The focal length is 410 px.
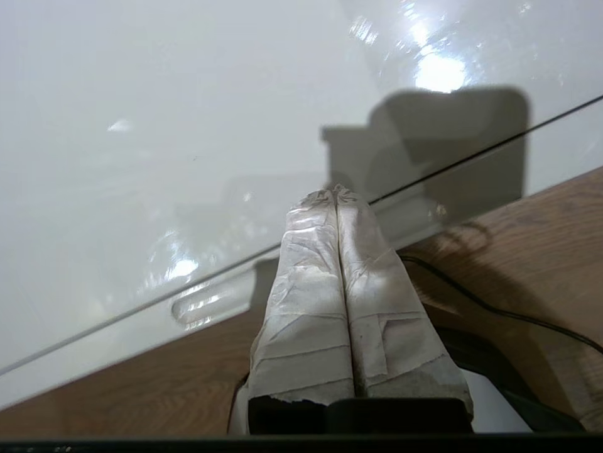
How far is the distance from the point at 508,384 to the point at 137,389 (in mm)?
870

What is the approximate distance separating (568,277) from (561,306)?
5.3 cm

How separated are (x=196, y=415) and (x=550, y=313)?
81.3cm

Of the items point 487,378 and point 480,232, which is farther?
point 480,232

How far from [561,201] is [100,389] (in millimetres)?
1153

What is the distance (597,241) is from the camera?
2.178 feet

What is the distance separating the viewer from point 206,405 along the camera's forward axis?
0.97 metres

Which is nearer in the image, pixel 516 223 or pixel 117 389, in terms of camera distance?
pixel 516 223

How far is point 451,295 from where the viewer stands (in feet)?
2.46

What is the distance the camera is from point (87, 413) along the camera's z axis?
110.0cm

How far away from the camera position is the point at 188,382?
972 mm

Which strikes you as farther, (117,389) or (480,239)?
(117,389)

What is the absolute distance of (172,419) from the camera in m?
1.01

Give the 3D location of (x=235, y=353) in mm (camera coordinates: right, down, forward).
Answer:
(-151, 288, 914)

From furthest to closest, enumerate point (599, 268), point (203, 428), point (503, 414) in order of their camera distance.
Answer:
point (203, 428)
point (599, 268)
point (503, 414)

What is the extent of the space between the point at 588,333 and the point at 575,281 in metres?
0.10

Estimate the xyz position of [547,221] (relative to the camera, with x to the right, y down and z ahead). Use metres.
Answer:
(0.414, -0.008, 0.679)

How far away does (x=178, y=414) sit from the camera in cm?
100.4

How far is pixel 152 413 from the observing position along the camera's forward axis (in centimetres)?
102.9

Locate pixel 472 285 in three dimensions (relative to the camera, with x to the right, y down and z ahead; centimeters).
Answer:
(31.1, 10.9, 73.6)

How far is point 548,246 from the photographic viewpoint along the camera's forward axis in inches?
27.00

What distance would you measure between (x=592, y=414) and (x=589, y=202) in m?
0.39

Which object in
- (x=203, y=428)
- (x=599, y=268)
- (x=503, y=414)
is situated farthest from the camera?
(x=203, y=428)
